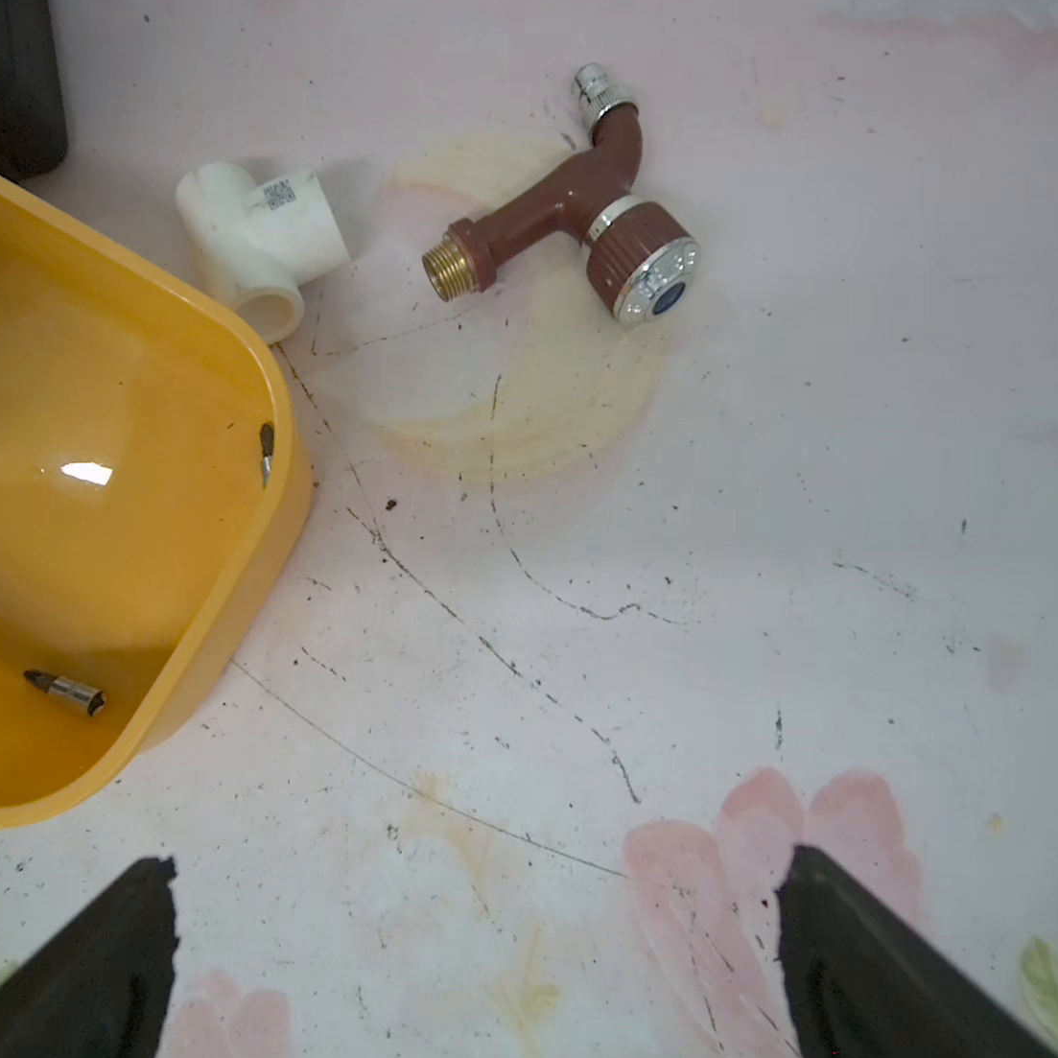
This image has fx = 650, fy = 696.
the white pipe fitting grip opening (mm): 56
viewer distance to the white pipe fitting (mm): 247
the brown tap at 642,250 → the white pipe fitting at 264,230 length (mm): 143
